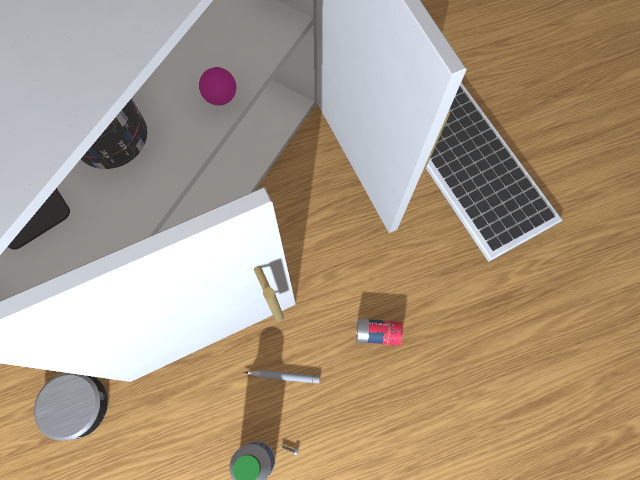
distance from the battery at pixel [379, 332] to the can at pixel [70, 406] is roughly 41 cm
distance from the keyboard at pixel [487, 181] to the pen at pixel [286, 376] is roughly 42 cm
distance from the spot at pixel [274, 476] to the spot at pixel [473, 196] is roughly 49 cm
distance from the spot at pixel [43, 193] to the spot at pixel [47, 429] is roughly 42 cm
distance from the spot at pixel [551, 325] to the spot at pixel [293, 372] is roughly 37 cm
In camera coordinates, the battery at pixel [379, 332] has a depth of 70 cm.
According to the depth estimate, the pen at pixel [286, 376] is 71 cm from the camera.
